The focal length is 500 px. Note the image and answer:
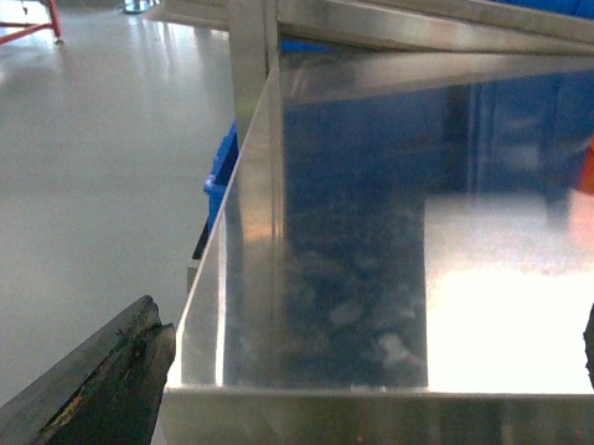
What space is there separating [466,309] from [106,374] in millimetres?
195

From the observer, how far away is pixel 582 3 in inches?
27.15

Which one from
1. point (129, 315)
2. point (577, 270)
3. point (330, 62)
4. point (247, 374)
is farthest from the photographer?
point (330, 62)

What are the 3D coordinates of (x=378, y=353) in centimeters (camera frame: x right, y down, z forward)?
(3.5, 5.7, 21.7)

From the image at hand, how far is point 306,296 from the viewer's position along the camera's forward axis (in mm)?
250

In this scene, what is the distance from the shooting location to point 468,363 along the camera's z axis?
210mm

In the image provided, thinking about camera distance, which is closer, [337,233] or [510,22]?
[337,233]

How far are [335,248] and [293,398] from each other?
10.1 cm

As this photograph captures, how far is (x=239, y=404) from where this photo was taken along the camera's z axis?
0.208 m

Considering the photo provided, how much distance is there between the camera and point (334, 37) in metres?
0.684

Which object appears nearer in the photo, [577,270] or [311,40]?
[577,270]

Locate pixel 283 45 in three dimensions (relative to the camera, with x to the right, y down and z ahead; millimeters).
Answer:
(-20, -256, 711)

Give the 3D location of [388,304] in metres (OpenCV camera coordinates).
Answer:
(0.045, 0.040, 0.243)

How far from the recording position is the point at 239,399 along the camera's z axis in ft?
0.680

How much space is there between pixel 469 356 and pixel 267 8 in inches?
21.97

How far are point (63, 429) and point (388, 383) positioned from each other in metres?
0.155

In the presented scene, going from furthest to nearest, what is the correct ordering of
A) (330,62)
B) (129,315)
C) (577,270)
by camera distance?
(330,62) > (577,270) > (129,315)

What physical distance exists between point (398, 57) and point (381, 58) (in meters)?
0.026

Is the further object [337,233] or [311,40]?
[311,40]

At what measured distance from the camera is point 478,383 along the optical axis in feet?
0.660

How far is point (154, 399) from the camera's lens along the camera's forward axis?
3.81 inches

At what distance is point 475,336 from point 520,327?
2.3 centimetres

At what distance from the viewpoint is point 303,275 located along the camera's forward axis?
0.264 metres
